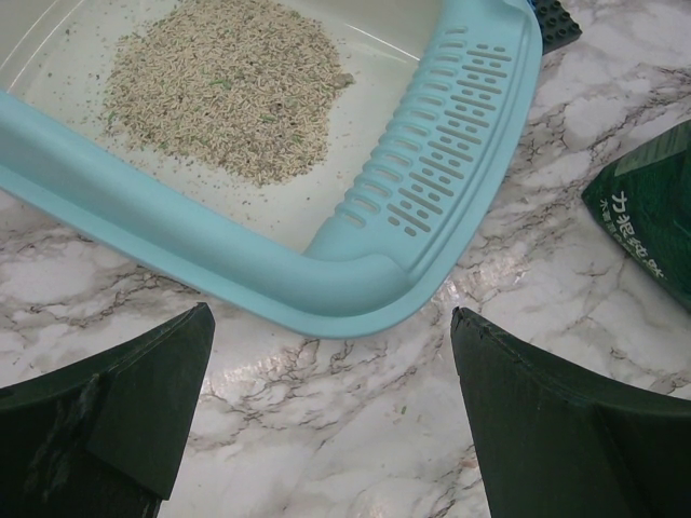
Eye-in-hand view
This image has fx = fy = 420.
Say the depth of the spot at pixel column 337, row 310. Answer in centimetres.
25.4 centimetres.
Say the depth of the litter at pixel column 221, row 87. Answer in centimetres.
39.2 centimetres.
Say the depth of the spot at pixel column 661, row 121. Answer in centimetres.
41.2 centimetres.
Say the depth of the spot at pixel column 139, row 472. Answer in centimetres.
9.9 centimetres.
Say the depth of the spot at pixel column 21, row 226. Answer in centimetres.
37.1 centimetres.
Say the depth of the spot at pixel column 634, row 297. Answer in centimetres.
36.3 centimetres.
